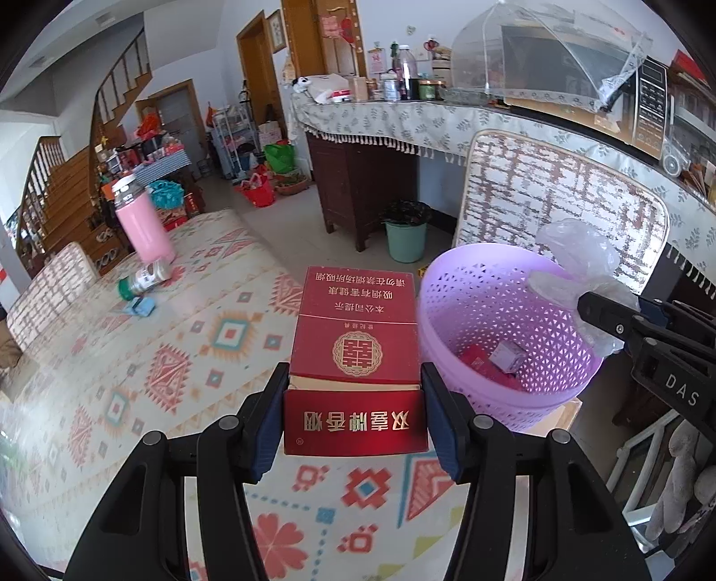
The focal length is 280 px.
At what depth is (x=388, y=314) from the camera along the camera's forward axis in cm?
12.7

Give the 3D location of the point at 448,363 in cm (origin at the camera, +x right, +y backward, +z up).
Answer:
(7.2, -20.3, -5.2)

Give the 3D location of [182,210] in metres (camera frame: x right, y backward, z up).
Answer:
(-1.623, -2.100, 0.809)

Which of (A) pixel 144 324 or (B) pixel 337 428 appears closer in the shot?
(B) pixel 337 428

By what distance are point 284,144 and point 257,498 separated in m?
3.214

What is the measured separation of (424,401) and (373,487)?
0.347 ft

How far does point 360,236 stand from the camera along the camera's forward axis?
1.621m

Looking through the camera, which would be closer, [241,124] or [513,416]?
[513,416]

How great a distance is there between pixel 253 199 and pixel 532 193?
2.521m

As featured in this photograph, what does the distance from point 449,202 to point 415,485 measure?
1676mm

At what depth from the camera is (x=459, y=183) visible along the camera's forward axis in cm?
142.7

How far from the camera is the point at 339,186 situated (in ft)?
4.786

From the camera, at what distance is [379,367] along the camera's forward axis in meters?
0.112

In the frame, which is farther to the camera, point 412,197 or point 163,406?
point 412,197

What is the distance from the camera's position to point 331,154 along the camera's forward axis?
52.41 inches

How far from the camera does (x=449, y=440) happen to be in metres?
0.074

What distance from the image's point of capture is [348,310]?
127 mm
